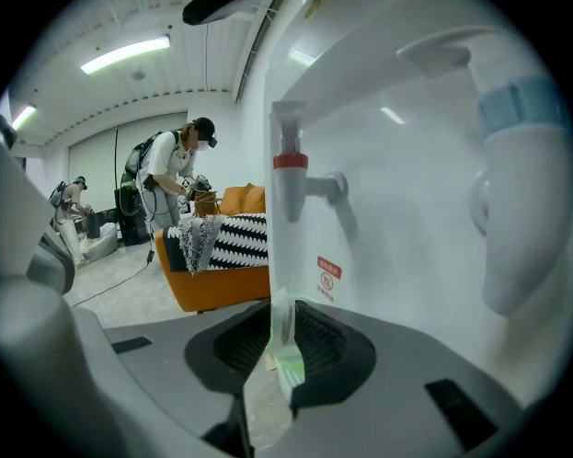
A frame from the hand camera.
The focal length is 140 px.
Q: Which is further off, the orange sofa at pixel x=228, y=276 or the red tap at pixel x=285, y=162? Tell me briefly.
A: The orange sofa is more distant.
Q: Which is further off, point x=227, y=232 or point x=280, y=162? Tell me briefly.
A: Point x=227, y=232 is more distant.
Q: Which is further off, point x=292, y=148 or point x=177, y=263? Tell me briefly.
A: Point x=177, y=263 is more distant.
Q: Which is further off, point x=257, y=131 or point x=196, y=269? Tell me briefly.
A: Point x=257, y=131 is more distant.
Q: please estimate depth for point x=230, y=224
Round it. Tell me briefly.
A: The depth is 50 cm.
